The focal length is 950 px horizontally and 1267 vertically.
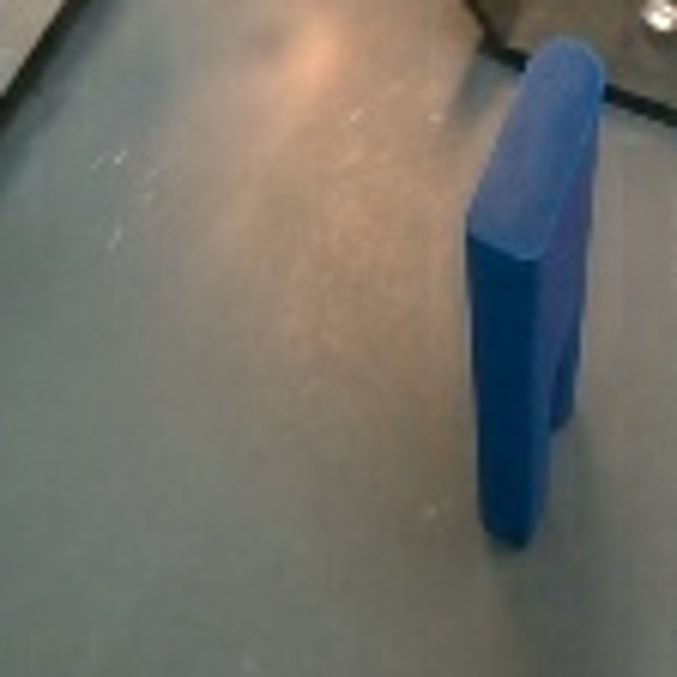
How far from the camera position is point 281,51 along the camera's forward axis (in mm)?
324

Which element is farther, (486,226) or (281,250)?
(281,250)

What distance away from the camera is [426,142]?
11.79 inches

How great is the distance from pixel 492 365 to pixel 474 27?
15.3 centimetres

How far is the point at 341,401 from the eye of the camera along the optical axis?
0.269m

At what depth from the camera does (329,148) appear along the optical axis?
0.304 metres

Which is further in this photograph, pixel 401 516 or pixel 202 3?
pixel 202 3

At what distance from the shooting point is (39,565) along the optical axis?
264 mm

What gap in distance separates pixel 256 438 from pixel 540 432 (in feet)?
0.293

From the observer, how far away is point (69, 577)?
26.2 cm

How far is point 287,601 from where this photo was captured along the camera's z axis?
24.9 cm

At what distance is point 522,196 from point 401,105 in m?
0.148

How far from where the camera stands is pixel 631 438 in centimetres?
25.1

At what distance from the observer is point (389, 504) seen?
0.836 ft

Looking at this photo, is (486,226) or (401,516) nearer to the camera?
(486,226)

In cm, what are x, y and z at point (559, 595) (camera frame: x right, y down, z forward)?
(5.5, 4.8, 23.8)

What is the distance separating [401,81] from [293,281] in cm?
6.6

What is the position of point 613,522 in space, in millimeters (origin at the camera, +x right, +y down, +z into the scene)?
(71, 36, 242)

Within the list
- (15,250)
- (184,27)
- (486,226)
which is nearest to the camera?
(486,226)

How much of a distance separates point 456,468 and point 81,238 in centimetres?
13.1

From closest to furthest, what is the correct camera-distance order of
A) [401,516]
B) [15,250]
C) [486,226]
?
1. [486,226]
2. [401,516]
3. [15,250]

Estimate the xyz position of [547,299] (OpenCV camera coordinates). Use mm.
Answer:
(39, -5, 173)
